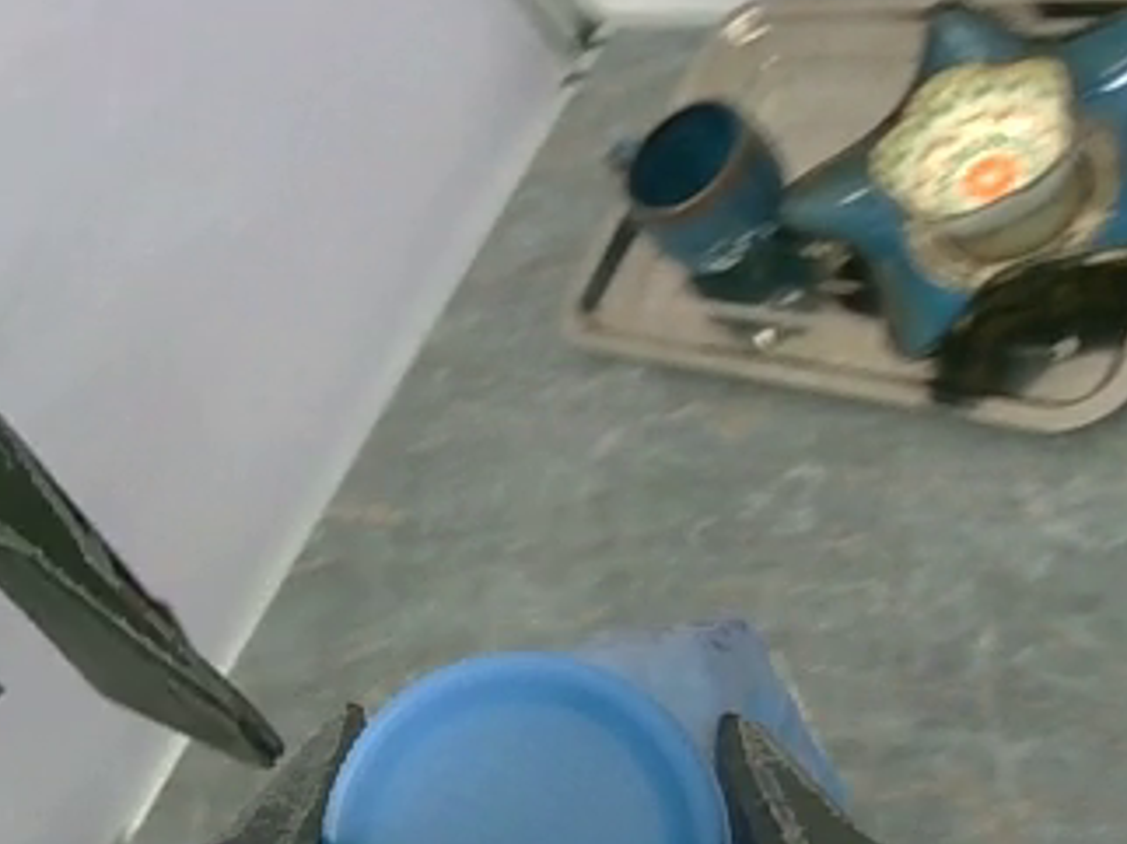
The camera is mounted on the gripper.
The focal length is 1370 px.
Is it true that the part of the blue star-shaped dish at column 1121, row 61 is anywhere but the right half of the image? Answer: no
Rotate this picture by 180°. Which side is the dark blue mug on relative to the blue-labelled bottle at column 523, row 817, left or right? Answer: left
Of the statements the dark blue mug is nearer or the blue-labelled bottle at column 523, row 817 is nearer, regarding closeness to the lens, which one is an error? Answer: the dark blue mug is nearer
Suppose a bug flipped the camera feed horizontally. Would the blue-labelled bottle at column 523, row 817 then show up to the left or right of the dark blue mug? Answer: right
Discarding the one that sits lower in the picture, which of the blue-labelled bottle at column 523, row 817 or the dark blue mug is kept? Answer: the dark blue mug
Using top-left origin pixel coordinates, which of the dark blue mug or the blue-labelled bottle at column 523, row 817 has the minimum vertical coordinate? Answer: the dark blue mug
